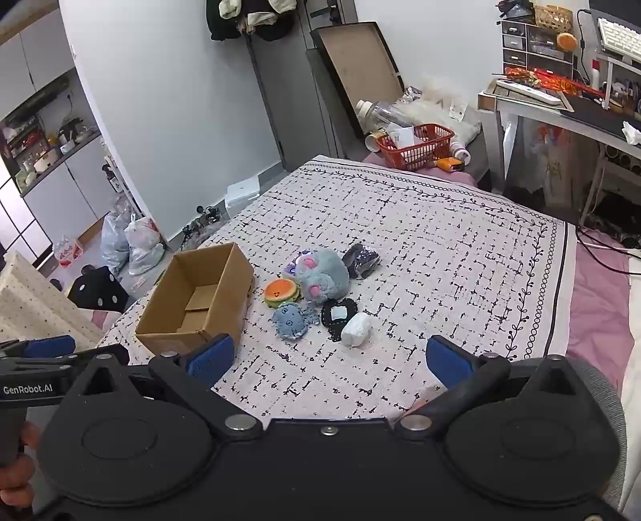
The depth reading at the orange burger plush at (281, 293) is 493 millimetres.
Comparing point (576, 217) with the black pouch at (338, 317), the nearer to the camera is the black pouch at (338, 317).
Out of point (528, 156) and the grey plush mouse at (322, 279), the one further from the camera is point (528, 156).
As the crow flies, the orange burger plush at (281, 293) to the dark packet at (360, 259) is 144 millimetres.
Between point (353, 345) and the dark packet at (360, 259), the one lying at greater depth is the dark packet at (360, 259).
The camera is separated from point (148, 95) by 1085 millimetres.
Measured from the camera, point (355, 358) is 401 millimetres away.
